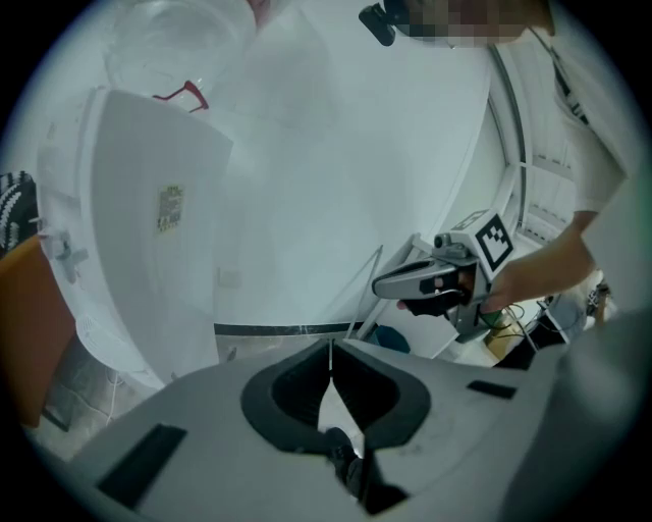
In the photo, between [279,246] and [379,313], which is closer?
[279,246]

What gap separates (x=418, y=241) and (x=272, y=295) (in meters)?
0.80

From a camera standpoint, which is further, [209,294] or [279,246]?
[279,246]

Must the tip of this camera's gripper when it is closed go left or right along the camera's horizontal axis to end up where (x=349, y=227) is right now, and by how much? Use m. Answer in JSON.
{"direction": "right", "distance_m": 0.084}

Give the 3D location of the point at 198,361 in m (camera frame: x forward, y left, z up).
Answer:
(0.317, 0.373, -0.289)

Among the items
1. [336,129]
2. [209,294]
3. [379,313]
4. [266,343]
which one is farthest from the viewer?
[379,313]

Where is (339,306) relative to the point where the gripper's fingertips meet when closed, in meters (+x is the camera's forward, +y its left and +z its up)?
(0.736, -0.060, -0.201)

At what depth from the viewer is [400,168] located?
0.57 m

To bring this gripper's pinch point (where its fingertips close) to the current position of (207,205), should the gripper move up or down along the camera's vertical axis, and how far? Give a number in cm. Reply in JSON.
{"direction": "up", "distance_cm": 16.7}

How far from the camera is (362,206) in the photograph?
1.969ft

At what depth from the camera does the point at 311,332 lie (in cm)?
87.1

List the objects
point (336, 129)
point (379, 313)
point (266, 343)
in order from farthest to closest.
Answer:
1. point (379, 313)
2. point (266, 343)
3. point (336, 129)

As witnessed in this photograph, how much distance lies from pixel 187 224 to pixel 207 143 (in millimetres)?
143

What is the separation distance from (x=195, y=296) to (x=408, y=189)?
2.891 ft

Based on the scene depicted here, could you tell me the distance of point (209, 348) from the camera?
40.6cm

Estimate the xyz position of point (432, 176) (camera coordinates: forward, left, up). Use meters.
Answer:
(0.658, -0.551, 0.445)

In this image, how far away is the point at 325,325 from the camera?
88.8 centimetres

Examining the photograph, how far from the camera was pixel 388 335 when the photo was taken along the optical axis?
82.2cm

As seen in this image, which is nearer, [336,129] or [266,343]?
[336,129]

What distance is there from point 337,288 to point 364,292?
188 millimetres

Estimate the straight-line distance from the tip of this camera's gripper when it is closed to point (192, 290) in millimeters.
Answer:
350

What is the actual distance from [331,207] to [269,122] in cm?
34.9

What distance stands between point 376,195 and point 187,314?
0.73 meters

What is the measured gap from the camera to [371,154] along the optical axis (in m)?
0.51

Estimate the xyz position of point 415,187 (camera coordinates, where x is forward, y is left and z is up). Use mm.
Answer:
(648, -425, 362)

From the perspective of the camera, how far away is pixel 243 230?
1.566ft

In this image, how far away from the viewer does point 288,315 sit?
2.434ft
